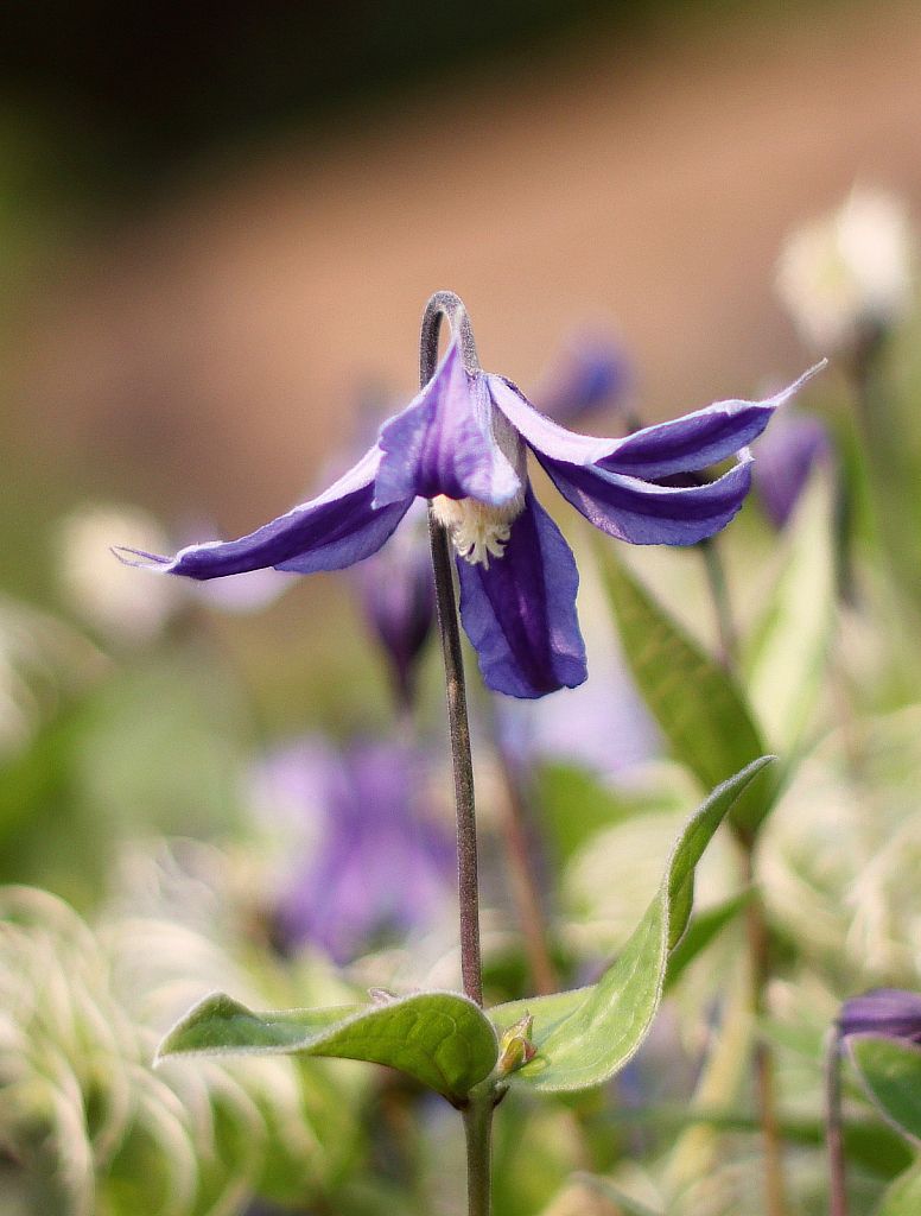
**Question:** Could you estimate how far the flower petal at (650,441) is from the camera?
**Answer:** 0.245 m

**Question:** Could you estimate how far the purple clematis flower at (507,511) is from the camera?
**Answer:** 0.265 m

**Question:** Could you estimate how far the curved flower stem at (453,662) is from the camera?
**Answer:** 0.252 m

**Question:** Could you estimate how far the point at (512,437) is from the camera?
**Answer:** 0.260 m

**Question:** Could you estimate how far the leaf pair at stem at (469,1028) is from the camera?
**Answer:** 0.245 m

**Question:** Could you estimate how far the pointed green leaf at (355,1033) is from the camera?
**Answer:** 0.242 m

